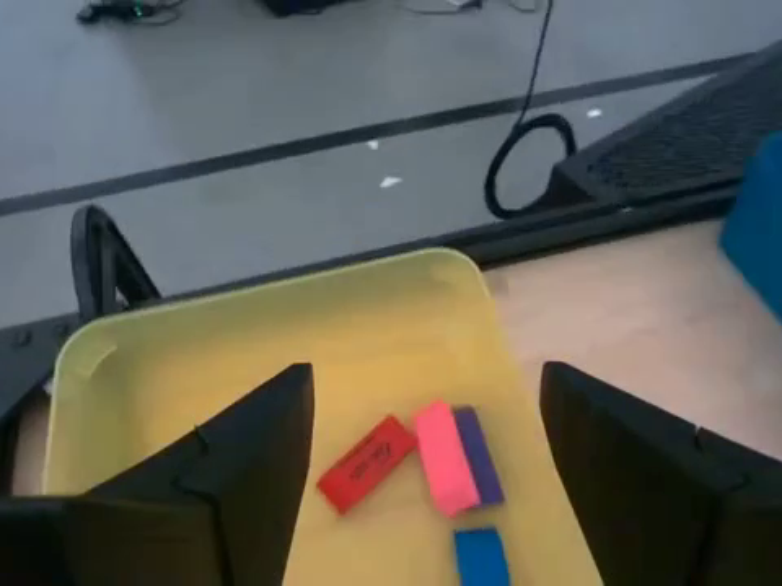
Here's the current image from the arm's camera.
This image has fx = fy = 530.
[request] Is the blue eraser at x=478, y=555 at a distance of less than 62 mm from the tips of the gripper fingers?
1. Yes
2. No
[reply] 2
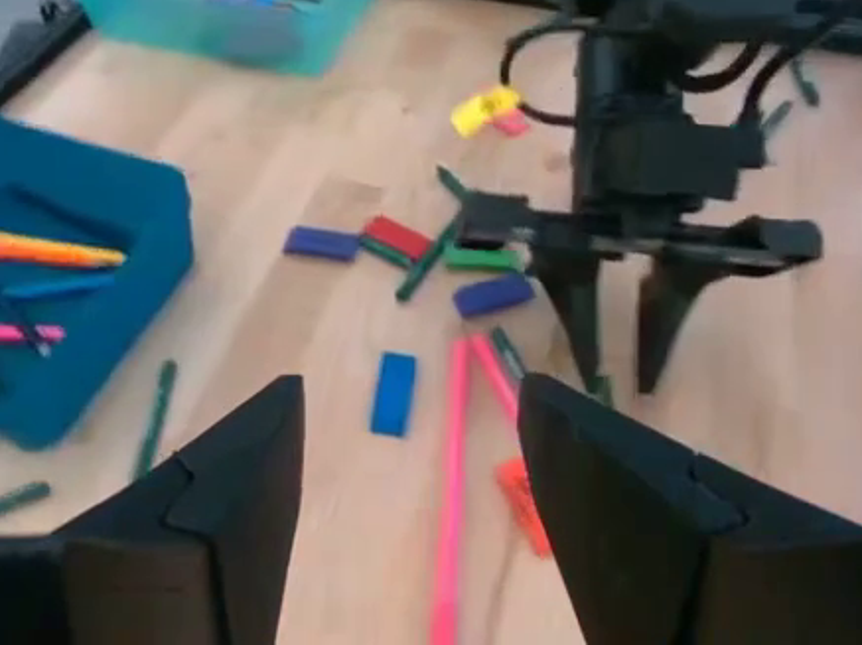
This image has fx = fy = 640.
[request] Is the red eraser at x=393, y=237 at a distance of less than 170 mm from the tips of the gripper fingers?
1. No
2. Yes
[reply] 1
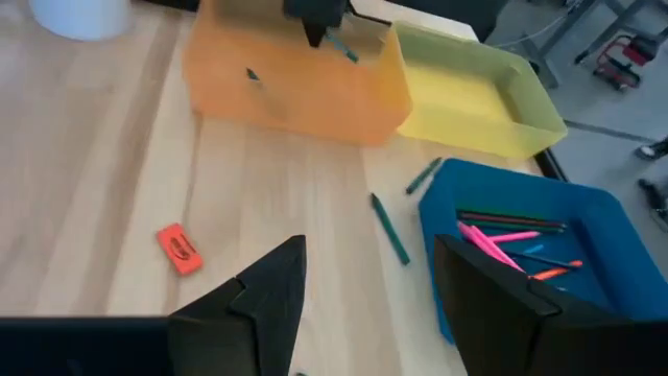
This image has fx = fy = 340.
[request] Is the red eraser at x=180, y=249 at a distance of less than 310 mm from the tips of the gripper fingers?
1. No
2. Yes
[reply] 2
